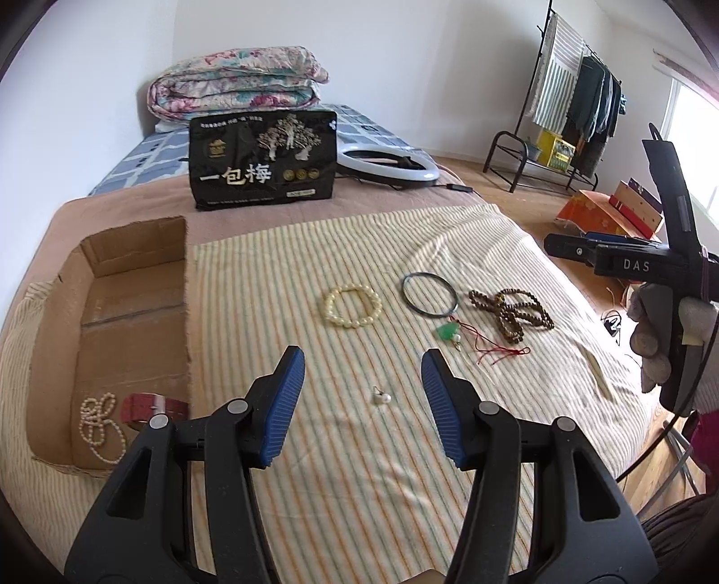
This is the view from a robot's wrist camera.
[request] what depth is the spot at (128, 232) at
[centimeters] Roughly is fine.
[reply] 23 cm.
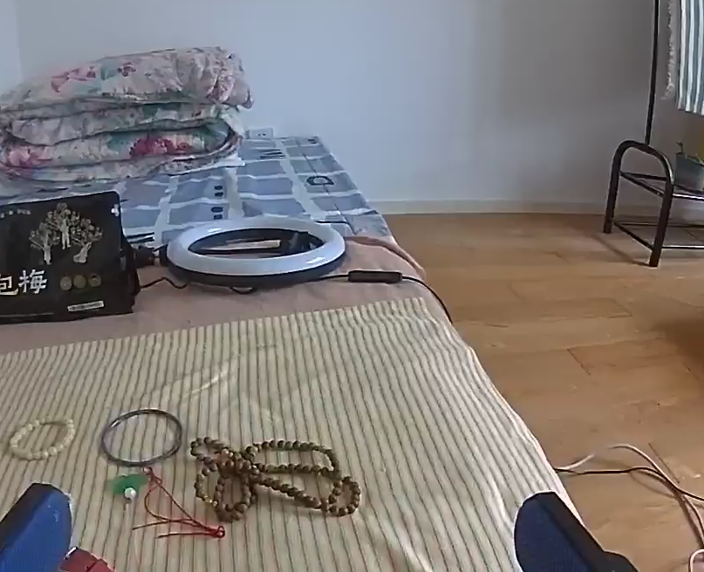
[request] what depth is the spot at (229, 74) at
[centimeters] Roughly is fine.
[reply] 126 cm.
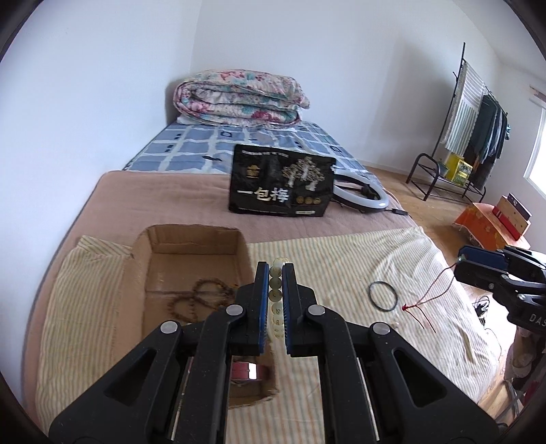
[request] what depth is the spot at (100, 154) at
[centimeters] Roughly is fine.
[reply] 43 cm.
